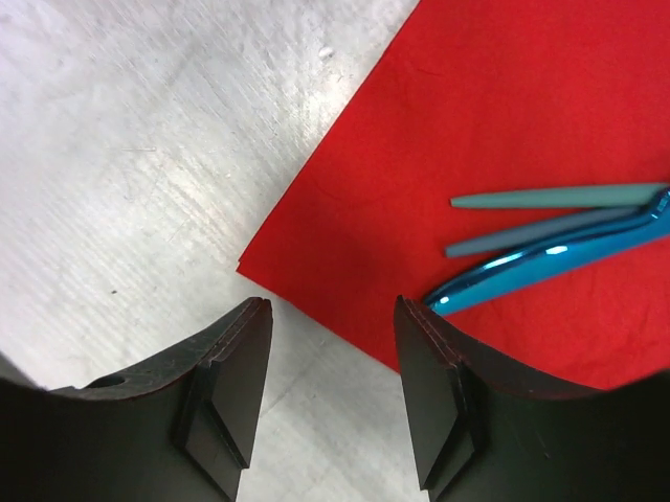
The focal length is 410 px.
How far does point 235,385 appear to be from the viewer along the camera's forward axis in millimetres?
101

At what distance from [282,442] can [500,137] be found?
160 mm

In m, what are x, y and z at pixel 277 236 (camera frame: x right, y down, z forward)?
(-0.022, -0.005, 0.166)

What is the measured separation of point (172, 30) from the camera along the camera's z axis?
0.494ft

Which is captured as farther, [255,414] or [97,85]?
[97,85]

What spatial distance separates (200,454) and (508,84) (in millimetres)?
159

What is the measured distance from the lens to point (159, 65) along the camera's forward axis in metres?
0.15

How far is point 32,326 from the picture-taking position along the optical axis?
0.559ft

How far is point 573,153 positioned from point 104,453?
0.18 metres

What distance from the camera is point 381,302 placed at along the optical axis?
6.78 inches

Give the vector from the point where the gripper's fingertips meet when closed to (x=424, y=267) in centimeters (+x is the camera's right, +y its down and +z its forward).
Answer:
(4.1, -1.1, 2.0)

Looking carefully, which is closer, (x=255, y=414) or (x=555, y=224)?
(x=255, y=414)

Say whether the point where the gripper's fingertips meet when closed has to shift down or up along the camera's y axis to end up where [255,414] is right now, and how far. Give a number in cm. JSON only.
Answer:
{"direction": "down", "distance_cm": 3.2}

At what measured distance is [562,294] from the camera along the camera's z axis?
6.80 inches

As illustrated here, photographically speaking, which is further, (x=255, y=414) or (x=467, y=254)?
(x=467, y=254)

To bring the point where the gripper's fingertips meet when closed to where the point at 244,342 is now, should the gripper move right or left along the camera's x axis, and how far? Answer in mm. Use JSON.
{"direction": "left", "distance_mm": 21}

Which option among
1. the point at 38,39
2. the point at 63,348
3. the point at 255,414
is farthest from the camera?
the point at 63,348

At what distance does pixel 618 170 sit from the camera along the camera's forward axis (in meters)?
0.16

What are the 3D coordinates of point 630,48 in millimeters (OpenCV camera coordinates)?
(114, -77, 156)

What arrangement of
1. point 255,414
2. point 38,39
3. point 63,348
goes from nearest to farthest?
point 255,414 → point 38,39 → point 63,348

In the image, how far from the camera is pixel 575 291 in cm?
17.3

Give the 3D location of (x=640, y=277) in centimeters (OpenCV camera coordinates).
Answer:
(13.0, 1.2, 17.3)

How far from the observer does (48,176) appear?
0.16m

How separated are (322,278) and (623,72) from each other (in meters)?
0.14

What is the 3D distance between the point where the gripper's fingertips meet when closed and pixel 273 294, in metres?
0.03

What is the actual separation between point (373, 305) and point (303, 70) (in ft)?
0.32

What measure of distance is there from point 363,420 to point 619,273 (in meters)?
0.13
